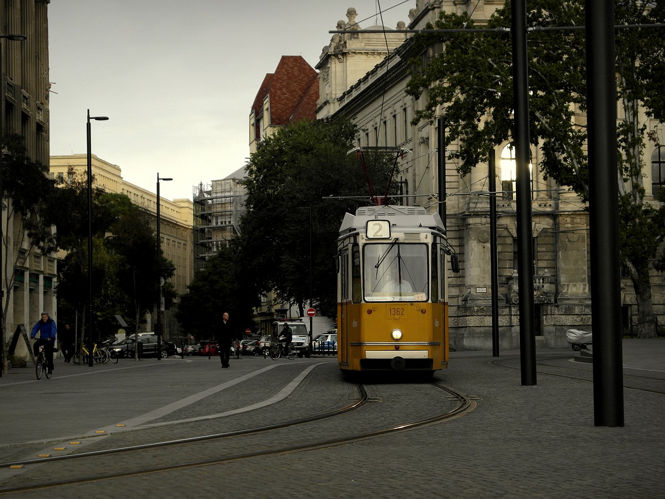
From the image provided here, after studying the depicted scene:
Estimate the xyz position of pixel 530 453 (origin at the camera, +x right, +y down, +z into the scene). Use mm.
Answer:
(1779, 1832, 10225)

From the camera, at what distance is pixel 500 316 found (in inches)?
2317

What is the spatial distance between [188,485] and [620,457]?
3.82 metres

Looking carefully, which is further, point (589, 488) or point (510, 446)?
point (510, 446)

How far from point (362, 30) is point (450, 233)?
4180 cm

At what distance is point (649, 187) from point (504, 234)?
9119 mm

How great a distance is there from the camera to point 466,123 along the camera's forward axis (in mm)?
39663

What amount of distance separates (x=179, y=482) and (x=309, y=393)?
1081 cm

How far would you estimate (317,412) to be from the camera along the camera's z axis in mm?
15265

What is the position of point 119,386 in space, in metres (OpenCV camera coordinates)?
(-4.47, 2.87, 23.81)

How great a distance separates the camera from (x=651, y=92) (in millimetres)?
39402

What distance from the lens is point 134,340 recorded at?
69.6 m

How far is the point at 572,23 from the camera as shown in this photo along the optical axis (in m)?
37.5

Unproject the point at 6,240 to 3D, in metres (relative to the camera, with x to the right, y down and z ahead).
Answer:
(-9.77, -0.26, 33.99)

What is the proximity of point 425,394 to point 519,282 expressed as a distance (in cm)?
304

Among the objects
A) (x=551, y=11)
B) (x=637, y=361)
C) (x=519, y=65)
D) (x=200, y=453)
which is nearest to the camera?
(x=200, y=453)

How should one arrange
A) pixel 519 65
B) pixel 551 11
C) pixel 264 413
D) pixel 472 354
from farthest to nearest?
pixel 472 354, pixel 551 11, pixel 519 65, pixel 264 413

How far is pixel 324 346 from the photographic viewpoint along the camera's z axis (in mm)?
64311

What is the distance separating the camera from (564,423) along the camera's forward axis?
42.6 ft

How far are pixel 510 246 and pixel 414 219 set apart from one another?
39.8 metres

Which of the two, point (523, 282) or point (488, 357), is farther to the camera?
point (488, 357)

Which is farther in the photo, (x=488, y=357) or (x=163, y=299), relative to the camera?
(x=163, y=299)

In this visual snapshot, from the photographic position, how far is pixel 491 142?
3886cm
